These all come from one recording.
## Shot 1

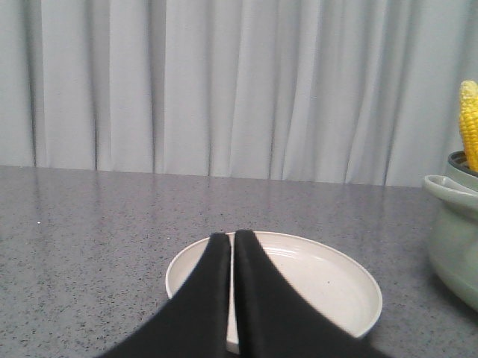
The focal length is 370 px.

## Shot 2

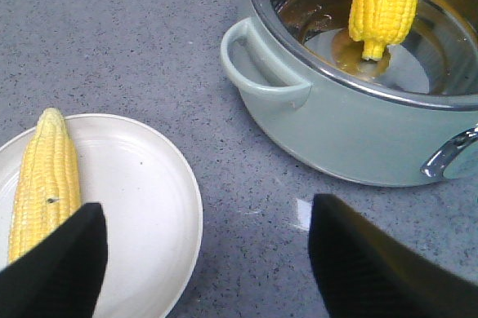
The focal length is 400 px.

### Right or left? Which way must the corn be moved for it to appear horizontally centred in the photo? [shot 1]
left

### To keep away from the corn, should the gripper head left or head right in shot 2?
right

